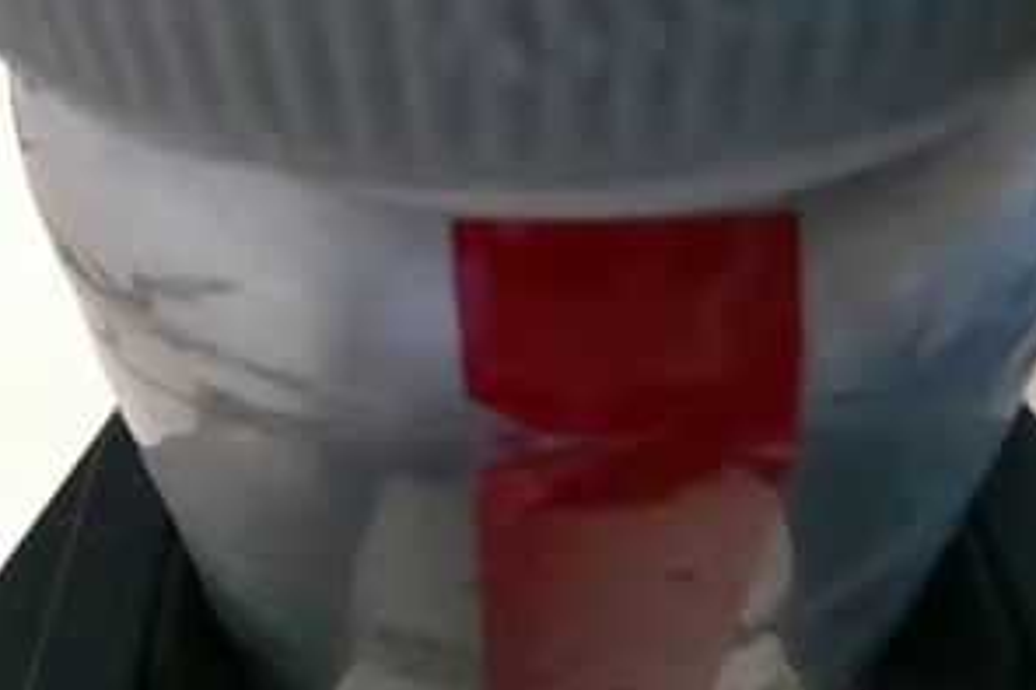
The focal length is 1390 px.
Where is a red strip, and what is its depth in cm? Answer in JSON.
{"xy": [638, 345], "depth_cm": 5.8}
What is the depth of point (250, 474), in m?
0.07
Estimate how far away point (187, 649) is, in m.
0.09
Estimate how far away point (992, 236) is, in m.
0.06
